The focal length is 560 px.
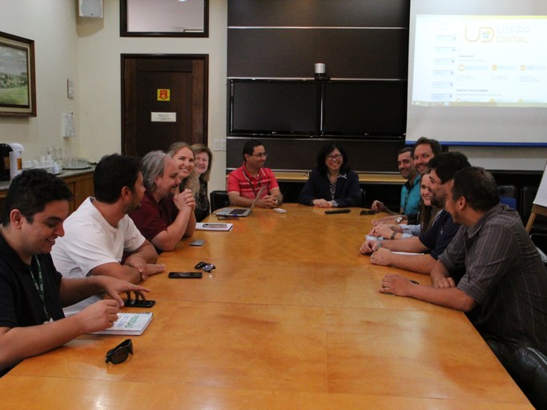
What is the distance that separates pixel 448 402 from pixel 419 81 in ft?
16.8

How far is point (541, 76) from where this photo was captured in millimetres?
5886

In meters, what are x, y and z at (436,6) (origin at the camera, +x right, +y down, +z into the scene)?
(1.71, -2.09, 5.88)

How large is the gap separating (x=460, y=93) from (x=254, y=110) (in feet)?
7.33

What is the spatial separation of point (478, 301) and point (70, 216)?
1607 mm

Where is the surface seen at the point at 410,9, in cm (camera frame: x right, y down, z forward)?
(144, -206, 589)

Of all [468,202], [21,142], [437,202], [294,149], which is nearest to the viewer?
[468,202]

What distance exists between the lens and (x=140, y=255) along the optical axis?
2.53 meters

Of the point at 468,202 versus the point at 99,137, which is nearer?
the point at 468,202

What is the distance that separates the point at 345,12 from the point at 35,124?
3.46 m

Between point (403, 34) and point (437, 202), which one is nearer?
point (437, 202)

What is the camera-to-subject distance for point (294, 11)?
20.2 ft

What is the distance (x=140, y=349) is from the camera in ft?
5.16

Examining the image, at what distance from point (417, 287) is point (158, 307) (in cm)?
98

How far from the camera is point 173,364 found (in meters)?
1.48

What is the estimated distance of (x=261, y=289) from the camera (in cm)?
222

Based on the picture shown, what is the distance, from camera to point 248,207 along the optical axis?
191 inches

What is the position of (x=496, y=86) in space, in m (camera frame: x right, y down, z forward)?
(2.37, -1.27, 5.97)

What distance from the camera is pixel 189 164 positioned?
149 inches

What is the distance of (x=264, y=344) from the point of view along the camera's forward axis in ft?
5.40

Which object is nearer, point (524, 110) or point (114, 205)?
point (114, 205)

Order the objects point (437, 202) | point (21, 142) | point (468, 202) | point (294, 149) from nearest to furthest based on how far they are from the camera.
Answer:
point (468, 202)
point (437, 202)
point (21, 142)
point (294, 149)

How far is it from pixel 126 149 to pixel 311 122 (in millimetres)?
2229
